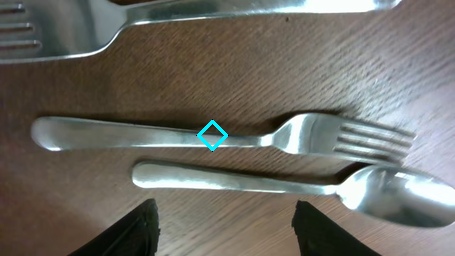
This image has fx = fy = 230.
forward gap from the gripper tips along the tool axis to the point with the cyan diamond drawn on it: 0.04 metres
